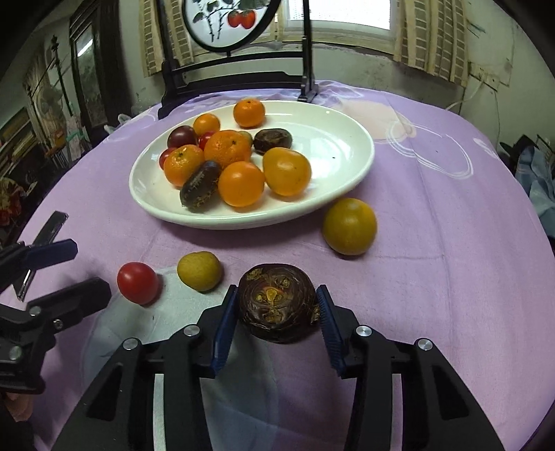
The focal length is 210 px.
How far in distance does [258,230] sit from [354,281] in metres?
0.079

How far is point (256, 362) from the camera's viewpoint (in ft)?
0.340

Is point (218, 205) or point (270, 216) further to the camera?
point (218, 205)

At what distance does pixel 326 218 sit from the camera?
139 millimetres

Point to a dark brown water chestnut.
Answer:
(279, 306)

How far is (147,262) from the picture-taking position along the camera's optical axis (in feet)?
0.486

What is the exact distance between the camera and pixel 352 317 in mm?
90

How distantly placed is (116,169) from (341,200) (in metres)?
0.332

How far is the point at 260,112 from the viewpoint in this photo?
0.256 metres

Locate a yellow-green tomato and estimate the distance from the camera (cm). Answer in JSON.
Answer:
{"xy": [349, 226], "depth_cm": 12.7}

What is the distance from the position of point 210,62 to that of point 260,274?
486 mm

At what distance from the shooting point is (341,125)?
0.748 ft

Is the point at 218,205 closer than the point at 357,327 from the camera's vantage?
No

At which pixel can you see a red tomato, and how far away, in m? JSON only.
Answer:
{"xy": [138, 283], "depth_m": 0.113}

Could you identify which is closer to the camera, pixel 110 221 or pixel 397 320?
pixel 397 320

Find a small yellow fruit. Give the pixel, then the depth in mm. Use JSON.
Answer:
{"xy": [199, 271], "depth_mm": 119}

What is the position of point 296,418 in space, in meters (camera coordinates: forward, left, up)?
(0.082, -0.009, -0.096)

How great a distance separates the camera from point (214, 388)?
9.4 cm

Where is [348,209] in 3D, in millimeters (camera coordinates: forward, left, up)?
(130, -44, 17)

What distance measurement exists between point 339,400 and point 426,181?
0.219 m

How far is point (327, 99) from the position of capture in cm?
36.0

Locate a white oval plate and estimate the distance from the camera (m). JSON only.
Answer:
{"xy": [330, 138], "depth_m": 0.234}
